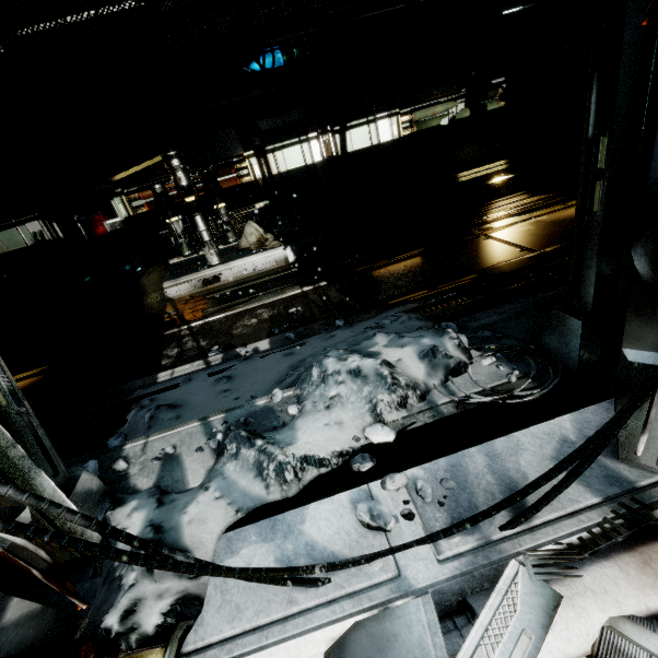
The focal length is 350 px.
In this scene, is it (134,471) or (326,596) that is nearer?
(326,596)

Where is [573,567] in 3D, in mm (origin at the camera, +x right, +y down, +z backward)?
(990, 967, -1457)

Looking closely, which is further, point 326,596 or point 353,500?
point 353,500

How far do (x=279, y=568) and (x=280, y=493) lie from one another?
539 millimetres

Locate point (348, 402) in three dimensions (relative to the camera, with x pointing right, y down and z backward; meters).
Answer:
(0.14, 0.55, -2.64)

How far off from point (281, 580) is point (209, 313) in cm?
569

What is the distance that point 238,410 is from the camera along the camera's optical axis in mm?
3065

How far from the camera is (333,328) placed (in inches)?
183

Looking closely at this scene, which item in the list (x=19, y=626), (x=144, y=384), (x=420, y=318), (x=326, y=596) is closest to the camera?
(x=326, y=596)

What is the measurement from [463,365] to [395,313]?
6.80 feet

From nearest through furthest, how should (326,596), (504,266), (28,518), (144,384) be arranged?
(28,518) < (326,596) < (144,384) < (504,266)

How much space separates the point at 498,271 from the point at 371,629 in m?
4.72

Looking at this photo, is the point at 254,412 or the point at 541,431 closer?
the point at 541,431

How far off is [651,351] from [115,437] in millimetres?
4396

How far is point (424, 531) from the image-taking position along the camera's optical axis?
71.8 inches

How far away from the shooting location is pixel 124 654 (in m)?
1.50

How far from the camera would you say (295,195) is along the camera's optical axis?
9254 millimetres

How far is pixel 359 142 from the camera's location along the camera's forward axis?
29.6 ft

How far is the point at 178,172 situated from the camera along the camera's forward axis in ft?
23.4

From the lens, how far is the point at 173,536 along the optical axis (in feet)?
6.62

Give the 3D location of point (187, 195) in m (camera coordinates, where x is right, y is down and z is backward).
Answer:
(-3.04, -2.88, -7.39)

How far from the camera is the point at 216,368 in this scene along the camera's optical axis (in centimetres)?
468

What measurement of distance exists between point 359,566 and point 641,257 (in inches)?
76.0
